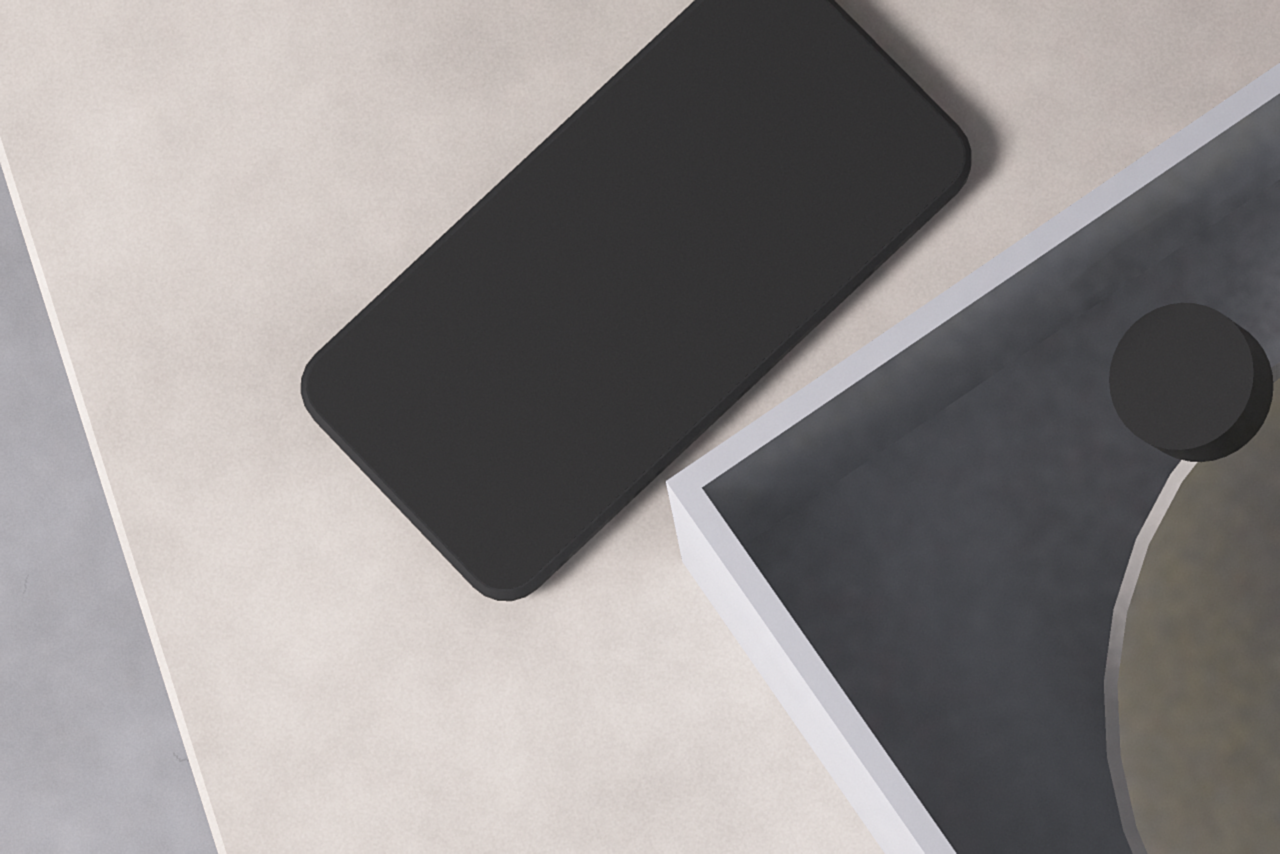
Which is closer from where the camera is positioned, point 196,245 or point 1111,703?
point 1111,703

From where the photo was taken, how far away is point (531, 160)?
4.099 ft

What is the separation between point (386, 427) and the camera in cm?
124.0

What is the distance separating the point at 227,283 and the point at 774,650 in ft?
0.622

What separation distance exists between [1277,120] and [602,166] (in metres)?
0.171

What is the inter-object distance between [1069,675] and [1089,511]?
0.039 m

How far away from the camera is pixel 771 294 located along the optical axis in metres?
1.242

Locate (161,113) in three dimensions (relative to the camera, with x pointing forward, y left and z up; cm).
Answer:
(126.3, 11.4, 7.5)

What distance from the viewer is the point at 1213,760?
47.39 inches

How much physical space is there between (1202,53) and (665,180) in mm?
131

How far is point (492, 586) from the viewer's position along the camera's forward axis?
1.233 meters

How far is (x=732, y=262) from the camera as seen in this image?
48.95 inches

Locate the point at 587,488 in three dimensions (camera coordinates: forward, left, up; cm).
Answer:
(123.6, 1.2, -1.4)

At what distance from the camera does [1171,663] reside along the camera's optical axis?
1.193 meters

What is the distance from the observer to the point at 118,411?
125.1 cm

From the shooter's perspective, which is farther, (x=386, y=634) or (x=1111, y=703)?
(x=386, y=634)
